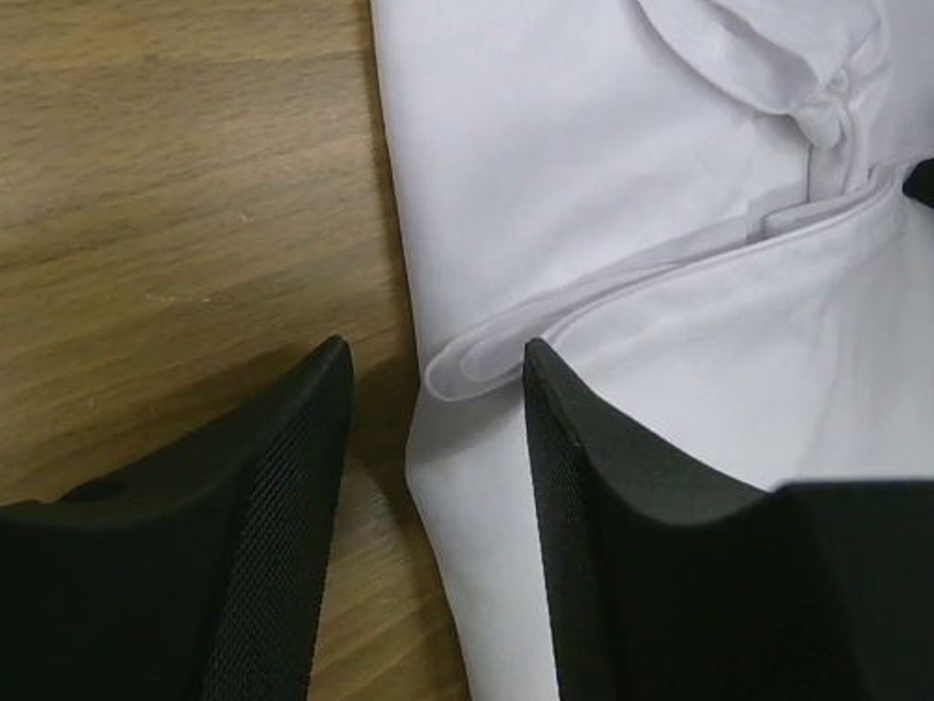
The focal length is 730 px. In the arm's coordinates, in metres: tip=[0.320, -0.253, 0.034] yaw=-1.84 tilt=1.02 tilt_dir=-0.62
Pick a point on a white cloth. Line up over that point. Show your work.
White cloth: pixel (672, 58)
Where the gripper would land: (405, 351)
Offset right in the image ~ 0.076 m
Offset up in the image ~ 0.076 m
Image right, in the arm's axes = (cos(yaw), sin(yaw)) = (cos(-1.84), sin(-1.84)) = (-0.266, -0.964)
Image up, in the arm's axes = (-sin(yaw), cos(yaw)) = (0.964, -0.266)
Move = offset right * image right + offset up * image up = 0.076 * (-0.266, -0.964) + 0.076 * (0.964, -0.266) = (0.053, -0.093) m
New position = tip + move = (0.320, -0.253) + (0.053, -0.093) = (0.373, -0.346) m
Distance to move = sqrt(0.053**2 + (-0.093)**2) = 0.107 m
Lined up to begin with (within 0.02 m)? 0.107 >= 0.02, so no
